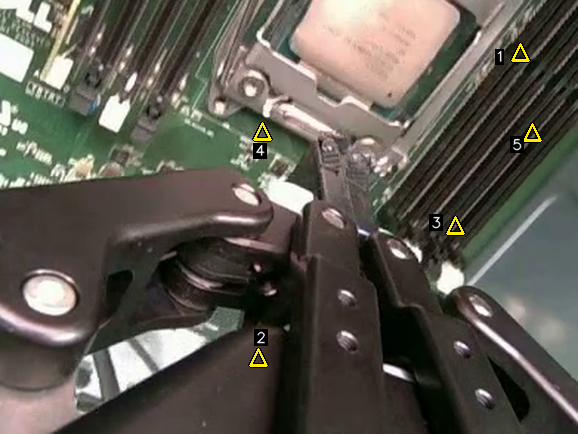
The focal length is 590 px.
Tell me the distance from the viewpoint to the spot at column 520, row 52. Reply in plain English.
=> Close to 19.1cm.
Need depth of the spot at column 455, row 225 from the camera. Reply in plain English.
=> The depth is 22.4cm.
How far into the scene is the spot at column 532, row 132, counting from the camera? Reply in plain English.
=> I'd estimate 20.8cm.
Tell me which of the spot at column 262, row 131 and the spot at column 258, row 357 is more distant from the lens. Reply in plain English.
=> The spot at column 262, row 131 sits farther back.
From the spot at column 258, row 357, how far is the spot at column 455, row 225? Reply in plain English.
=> That's roughly 15.8cm.
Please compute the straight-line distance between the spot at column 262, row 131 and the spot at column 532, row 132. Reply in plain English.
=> Somewhere around 9.6cm.
